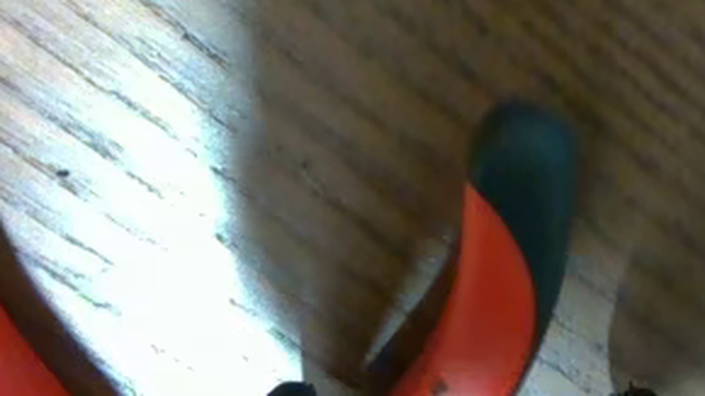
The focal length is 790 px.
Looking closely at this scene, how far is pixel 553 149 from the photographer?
0.274 ft

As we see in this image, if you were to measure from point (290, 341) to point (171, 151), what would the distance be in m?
0.028

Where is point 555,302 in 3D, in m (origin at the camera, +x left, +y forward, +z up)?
(-0.025, 0.096, -0.013)

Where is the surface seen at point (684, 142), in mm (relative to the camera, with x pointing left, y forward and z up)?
(-38, 86, 6)

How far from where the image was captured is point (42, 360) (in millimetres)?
108

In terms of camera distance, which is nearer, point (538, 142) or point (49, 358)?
point (538, 142)

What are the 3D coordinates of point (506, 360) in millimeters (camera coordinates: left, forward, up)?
(-17, 87, -18)

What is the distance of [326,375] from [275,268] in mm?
16

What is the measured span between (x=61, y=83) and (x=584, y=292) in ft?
0.216

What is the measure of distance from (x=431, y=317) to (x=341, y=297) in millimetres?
11

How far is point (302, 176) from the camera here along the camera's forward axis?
9.4 centimetres

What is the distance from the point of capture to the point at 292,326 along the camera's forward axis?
10.1 centimetres

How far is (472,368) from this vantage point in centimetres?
8.8

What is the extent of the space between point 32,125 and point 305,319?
1.54 inches

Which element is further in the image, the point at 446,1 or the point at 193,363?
the point at 193,363

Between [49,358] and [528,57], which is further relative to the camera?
[49,358]

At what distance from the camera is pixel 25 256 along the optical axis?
4.05 inches

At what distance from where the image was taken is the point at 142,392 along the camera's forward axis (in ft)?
0.353

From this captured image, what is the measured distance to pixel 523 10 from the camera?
83mm

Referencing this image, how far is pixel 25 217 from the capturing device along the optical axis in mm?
101
